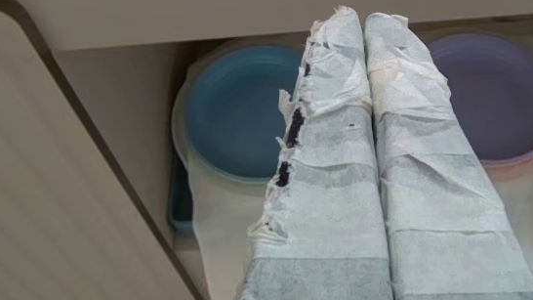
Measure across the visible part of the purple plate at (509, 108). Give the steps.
Physical size ≈ 18.2 cm
Edges: (479, 33), (530, 159)
Size in pixels = √((530 - 479)² + (159 - 33)²) = 136 px
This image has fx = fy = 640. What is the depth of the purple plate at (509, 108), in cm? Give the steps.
Depth = focal length × physical size / size in pixels = 640 × 18.2 / 136 = 85.6 cm
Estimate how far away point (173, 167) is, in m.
0.787
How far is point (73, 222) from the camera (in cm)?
68.1
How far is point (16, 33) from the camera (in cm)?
45.2
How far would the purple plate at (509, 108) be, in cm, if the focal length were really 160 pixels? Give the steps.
Depth = focal length × physical size / size in pixels = 160 × 18.2 / 136 = 21.4 cm
